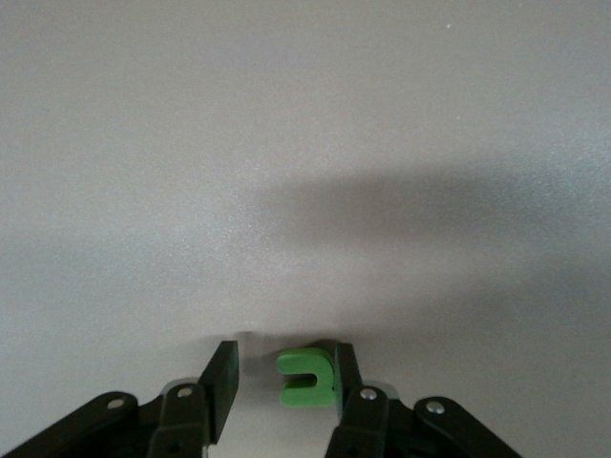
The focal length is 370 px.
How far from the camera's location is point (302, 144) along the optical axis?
0.524ft

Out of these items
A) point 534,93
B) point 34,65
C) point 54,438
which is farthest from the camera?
point 34,65

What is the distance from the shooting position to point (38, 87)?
0.171 m

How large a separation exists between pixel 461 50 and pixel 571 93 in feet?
0.154

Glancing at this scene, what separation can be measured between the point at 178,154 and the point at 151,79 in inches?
1.41

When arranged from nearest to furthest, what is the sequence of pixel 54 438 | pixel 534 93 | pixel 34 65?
pixel 54 438
pixel 534 93
pixel 34 65

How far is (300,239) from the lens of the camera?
0.531 feet

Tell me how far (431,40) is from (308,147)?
0.220 feet

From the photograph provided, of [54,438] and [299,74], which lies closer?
[54,438]

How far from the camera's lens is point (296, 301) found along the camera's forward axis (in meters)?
0.163

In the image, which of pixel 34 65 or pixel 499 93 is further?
pixel 34 65

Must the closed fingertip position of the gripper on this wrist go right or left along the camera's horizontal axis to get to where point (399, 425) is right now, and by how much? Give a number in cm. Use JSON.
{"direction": "right", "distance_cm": 3.7}

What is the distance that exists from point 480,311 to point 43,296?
0.201m

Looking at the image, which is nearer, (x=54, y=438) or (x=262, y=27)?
(x=54, y=438)

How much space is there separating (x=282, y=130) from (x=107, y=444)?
4.99 inches

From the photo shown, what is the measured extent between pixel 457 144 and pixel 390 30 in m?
0.055

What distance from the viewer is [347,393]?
123 millimetres

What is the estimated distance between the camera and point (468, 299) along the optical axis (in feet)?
0.511

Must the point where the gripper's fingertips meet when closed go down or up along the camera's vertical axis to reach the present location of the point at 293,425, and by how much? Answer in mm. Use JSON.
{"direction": "down", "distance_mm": 25}

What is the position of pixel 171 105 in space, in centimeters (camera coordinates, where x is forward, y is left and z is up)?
(16.5, 6.2, 5.7)

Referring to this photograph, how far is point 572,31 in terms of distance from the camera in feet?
0.480

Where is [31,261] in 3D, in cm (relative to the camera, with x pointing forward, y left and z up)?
(17.6, 13.3, -1.4)

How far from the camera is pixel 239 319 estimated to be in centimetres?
16.7

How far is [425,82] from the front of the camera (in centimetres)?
15.3

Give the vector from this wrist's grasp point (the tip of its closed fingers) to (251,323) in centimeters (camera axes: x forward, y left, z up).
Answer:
(0.2, 1.5, 2.1)

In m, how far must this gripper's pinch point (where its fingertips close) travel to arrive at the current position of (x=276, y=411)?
0.019

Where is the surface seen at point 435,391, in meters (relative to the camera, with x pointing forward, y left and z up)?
(0.159, -0.055, -0.069)
